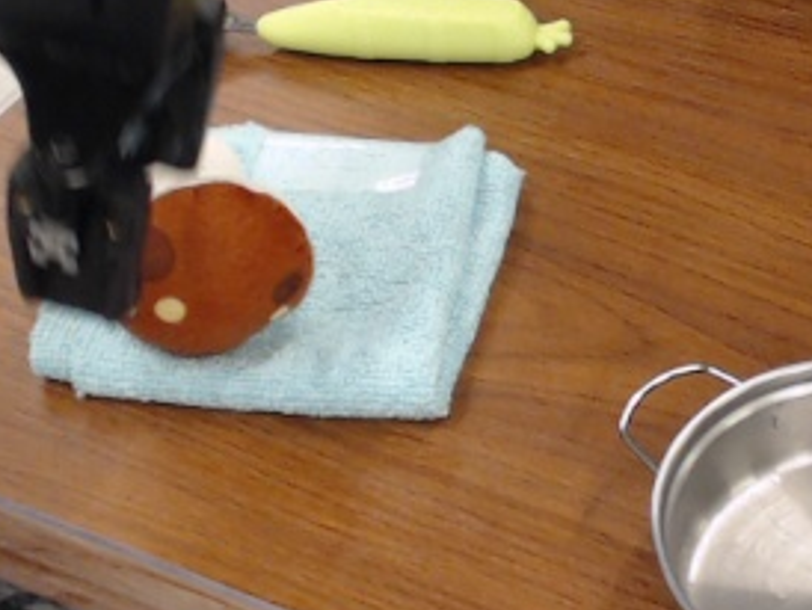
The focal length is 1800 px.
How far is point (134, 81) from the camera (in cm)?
40.0
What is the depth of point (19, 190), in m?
0.395
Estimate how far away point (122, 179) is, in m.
0.399
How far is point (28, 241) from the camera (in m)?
0.406
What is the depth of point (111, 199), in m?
0.394
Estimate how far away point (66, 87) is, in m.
0.392
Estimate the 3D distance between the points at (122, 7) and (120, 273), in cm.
6.1
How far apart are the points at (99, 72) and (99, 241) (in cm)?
3.7
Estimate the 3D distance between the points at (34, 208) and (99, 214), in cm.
1.5
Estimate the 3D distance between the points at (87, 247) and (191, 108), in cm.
7.0
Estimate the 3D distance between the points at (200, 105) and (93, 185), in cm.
7.5
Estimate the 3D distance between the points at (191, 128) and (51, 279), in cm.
6.2
